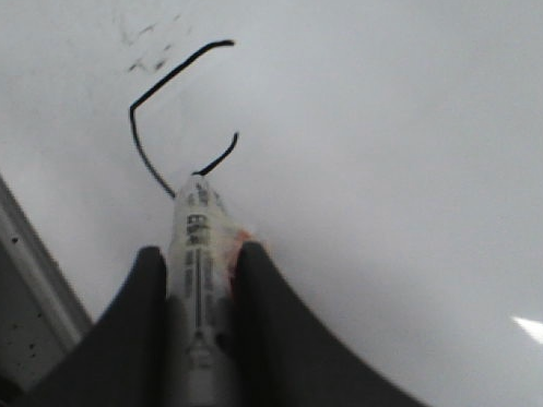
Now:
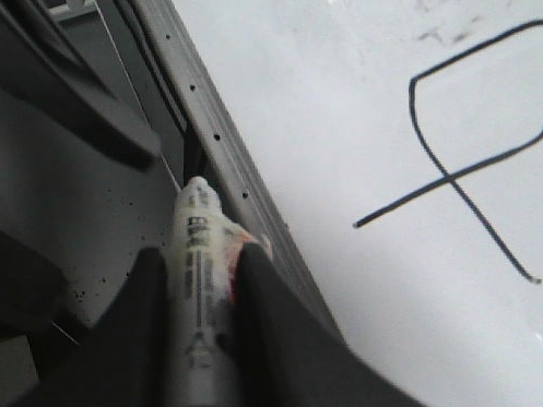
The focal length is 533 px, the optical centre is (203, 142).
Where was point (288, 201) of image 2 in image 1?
[54, 238]
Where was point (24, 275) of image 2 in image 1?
moved
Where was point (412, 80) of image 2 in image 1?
[131, 108]
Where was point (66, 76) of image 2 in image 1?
moved
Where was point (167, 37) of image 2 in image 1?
out of view
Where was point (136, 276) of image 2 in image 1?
on the gripper
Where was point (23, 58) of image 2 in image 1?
moved
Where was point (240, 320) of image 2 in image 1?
on the gripper
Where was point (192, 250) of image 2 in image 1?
moved
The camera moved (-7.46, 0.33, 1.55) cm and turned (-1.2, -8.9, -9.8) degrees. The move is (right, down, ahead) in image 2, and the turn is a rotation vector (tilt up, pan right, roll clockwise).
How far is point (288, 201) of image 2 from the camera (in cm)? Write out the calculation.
Match in image 1: (54, 238)
Lens distortion: small
Without the rotation = (54, 238) rotated by (1.2, 8.9, 9.8) degrees = (128, 205)
Shift in x = 128 − 288 = -160 px
Pixels from centre = 128 − 203 = -75 px
Depth = (focal length × move right − pixels from centre × move ahead) / shift = (533 × (-7.46) − (-75) × 1.55) / (-160) = (-3976.18 − (-116.25)) / (-160) = -3859.93 / (-160) = 24.1 cm
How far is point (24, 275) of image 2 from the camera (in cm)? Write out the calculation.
Match in image 1: it moved, so can't triangulate
Depth by eye ≈ 13.4 cm
